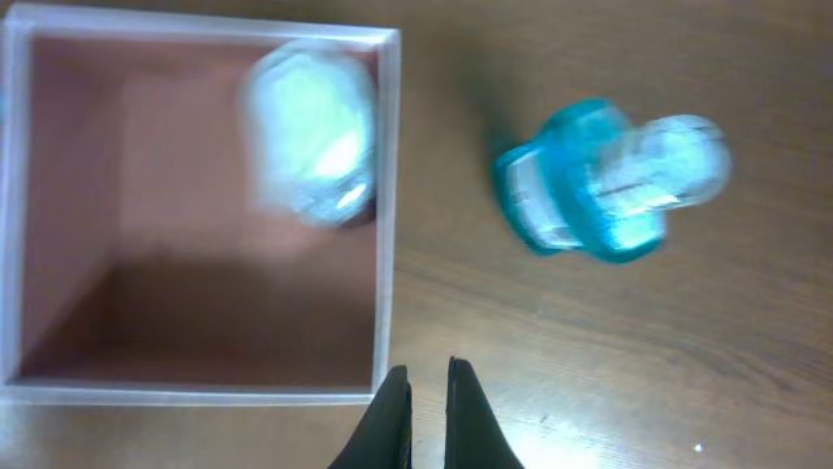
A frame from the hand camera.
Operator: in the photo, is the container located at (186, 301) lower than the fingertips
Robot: No.
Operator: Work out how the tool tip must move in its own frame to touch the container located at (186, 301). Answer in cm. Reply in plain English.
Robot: You'd move 16.3 cm left, 9.8 cm down and 18.0 cm forward.
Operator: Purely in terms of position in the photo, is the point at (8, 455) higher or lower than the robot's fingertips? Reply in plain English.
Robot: The point at (8, 455) is lower in the photo.
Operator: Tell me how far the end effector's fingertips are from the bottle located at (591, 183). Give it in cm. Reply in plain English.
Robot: approx 12.5 cm
